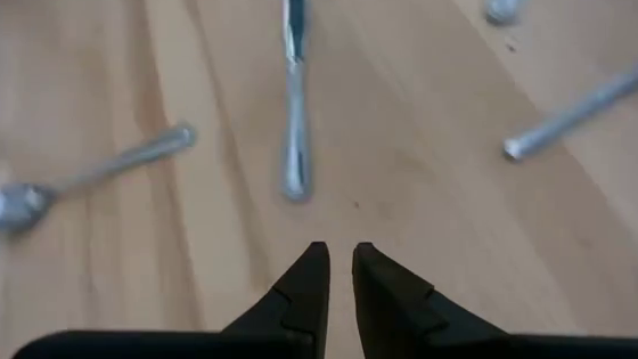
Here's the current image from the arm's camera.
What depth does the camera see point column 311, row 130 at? 25.3 centimetres.
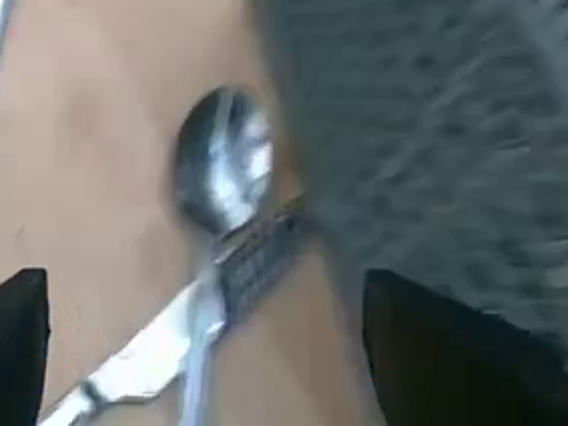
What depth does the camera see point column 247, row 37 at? 30.6 centimetres.
